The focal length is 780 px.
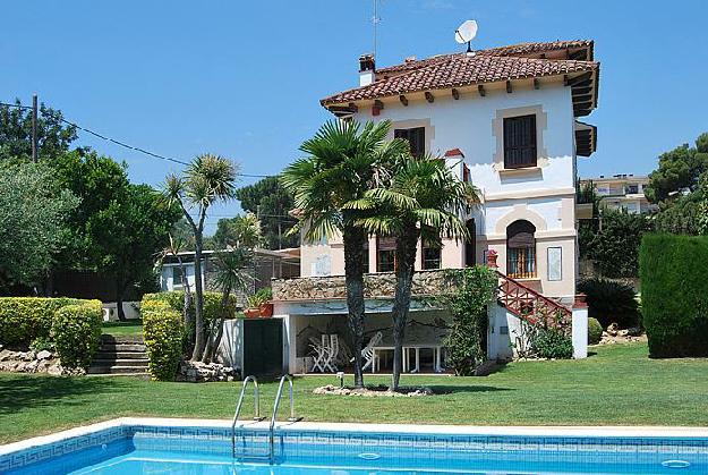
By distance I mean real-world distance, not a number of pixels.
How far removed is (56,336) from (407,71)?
18.0m

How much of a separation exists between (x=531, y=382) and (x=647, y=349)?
7.30 meters

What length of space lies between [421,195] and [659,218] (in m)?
46.5

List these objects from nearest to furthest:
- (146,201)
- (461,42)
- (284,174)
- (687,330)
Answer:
(284,174)
(687,330)
(461,42)
(146,201)

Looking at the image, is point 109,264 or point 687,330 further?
point 109,264

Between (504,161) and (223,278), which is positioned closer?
(223,278)

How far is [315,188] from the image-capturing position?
16.4 meters

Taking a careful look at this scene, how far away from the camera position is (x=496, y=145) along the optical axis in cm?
2728

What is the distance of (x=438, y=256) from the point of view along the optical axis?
87.5ft

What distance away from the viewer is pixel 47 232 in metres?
21.0

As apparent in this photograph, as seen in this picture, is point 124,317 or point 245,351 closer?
point 245,351

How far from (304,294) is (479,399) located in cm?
909

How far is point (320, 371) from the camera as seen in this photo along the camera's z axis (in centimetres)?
2400

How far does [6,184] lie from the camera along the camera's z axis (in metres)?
19.1

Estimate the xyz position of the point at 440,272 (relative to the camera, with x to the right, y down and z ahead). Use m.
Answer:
(2.35, 0.96, 21.28)

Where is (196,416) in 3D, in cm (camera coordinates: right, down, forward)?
(-271, 307, 1338)

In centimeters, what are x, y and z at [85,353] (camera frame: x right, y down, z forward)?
(-724, 311, 2098)

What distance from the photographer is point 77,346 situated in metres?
20.9

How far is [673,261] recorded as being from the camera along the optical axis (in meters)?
21.6

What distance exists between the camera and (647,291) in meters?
21.7

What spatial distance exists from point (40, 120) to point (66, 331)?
4949 cm

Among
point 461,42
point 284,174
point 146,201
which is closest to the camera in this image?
point 284,174

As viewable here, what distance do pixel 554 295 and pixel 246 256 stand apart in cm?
1071
